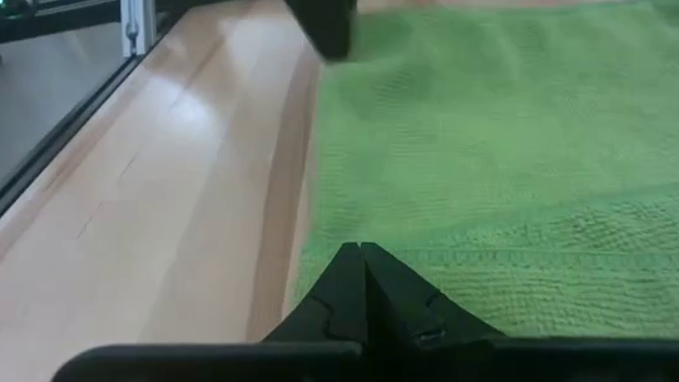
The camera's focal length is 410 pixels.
<question>Estimate the distance that separates the point at (x=543, y=33) and the point at (x=601, y=16). Report lengths in millimeters. Answer in a sentence.</question>
<answer>As the crow flies, the point at (x=543, y=33) to the point at (x=601, y=16) is 38 mm.</answer>
<question>The point at (x=545, y=144) vs the point at (x=543, y=33): is the first one farther from the camera?</question>
<answer>no</answer>
<question>How far off is the point at (x=406, y=244) from the point at (x=485, y=239)? Report lengths in millimeters. Answer in a sentence.</question>
<answer>The segment joining the point at (x=485, y=239) and the point at (x=406, y=244) has a length of 23 mm.</answer>
<question>How distant is the point at (x=644, y=241) from the point at (x=545, y=144)? Report lengths in millimeters. Answer in a sentence.</question>
<answer>A string stretched from the point at (x=545, y=144) to the point at (x=644, y=241) would measure 47 mm.</answer>
<question>How much more distant than the point at (x=644, y=241) is the point at (x=601, y=16)? Report lengths in millimeters. Answer in a sentence.</question>
<answer>The point at (x=601, y=16) sits deeper in the scene than the point at (x=644, y=241), by 99 mm.</answer>
